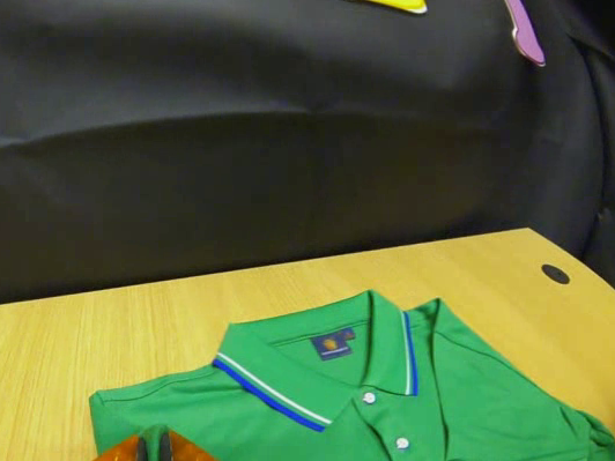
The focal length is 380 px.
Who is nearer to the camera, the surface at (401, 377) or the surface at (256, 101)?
The surface at (401, 377) is nearer.
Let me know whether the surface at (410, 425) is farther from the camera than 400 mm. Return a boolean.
False
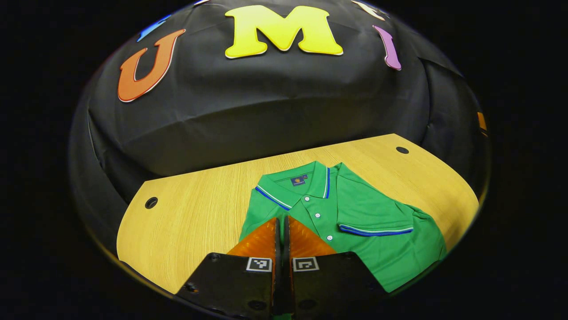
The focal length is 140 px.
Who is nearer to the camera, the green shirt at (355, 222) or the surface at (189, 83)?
The green shirt at (355, 222) is nearer.
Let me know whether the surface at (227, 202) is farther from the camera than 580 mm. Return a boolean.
False
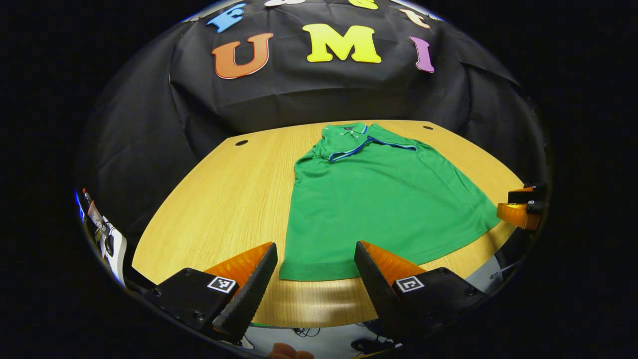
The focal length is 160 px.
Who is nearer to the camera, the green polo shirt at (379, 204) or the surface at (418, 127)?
The green polo shirt at (379, 204) is nearer.
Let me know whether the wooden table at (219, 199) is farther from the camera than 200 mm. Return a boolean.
True
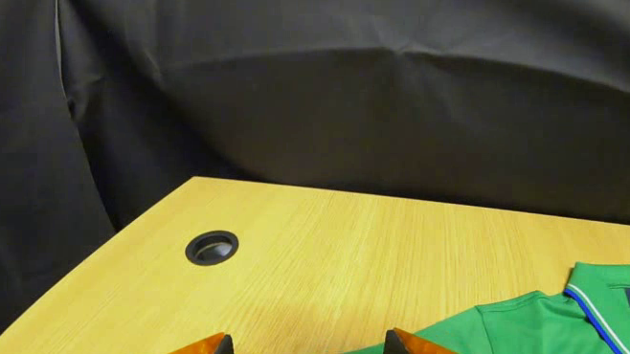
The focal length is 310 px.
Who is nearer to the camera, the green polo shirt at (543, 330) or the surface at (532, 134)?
The green polo shirt at (543, 330) is nearer.
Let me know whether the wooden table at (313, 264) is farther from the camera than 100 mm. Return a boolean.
True
